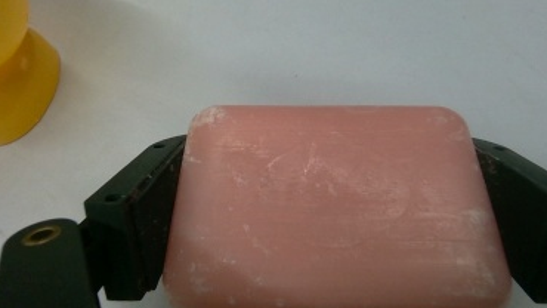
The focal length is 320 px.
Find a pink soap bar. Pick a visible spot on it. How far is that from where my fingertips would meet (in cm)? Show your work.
Where the fingertips would meet: pixel (322, 160), depth ≈ 11.2 cm
Pink soap bar: pixel (333, 225), depth ≈ 7.0 cm
Ahead = object depth − fingertip depth = 7.0 − 11.2 = -4.2 cm
Right of the fingertips ≈ -0.1 cm
Down from the fingertips ≈ 1.2 cm
Total distance = √(ahead² + right² + down²) = √((-4.2)² + (-0.1)² + 1.2²) = 4.4 cm
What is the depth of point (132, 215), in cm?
6.5
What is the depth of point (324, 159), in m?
0.08
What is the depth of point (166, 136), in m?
0.12
